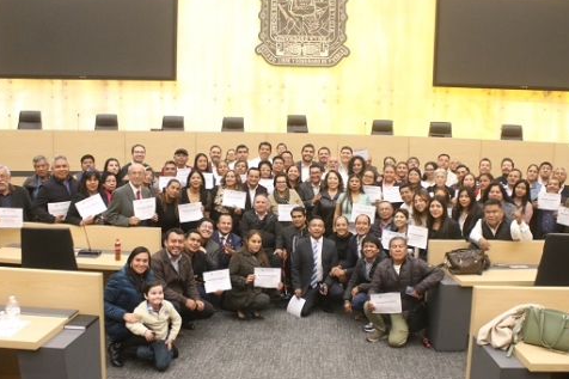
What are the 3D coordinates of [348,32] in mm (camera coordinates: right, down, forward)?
(1445, -3534, 12234)

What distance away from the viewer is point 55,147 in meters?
10.4

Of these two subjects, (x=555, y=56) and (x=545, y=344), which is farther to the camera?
(x=555, y=56)

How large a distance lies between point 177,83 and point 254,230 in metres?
7.18

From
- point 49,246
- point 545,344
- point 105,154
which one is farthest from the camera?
point 105,154

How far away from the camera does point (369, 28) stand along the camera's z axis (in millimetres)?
12216

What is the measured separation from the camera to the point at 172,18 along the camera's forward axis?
1216 centimetres

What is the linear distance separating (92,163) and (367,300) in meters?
4.52

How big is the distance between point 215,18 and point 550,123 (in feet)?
26.1

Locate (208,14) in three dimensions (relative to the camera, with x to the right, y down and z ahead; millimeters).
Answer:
(-1707, -3939, 12398)

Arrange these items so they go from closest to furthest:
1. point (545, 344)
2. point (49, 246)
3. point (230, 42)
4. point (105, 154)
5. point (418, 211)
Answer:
point (545, 344)
point (49, 246)
point (418, 211)
point (105, 154)
point (230, 42)

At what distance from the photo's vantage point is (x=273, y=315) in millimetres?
6339

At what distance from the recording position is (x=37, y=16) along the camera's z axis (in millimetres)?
12123

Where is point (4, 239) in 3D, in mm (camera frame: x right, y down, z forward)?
(-3033, 544, 6091)

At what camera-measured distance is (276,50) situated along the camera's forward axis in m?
12.4

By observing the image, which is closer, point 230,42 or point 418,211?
point 418,211

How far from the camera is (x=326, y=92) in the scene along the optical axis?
40.8 feet

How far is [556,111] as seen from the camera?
12.0m

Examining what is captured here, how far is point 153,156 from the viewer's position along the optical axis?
1056cm

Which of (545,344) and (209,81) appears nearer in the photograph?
(545,344)

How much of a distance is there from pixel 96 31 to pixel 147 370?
9309mm

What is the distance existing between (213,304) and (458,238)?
2.93 metres

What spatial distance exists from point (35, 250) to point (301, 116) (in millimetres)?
7220
